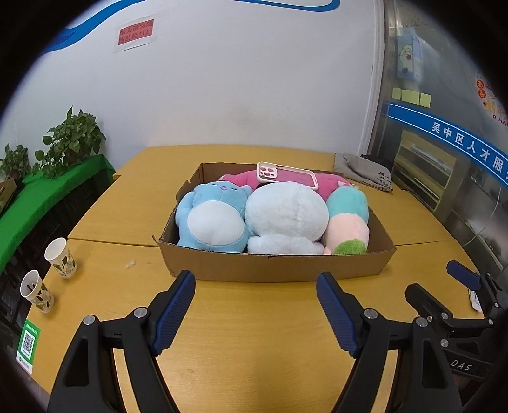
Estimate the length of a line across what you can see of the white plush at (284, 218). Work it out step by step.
Real span ≈ 14.9 cm
Endpoints: (245, 218), (328, 218)
Apparent span = 328 − 245 = 83 px
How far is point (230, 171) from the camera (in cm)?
53.4
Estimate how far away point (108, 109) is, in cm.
74.5
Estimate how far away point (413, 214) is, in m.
0.592
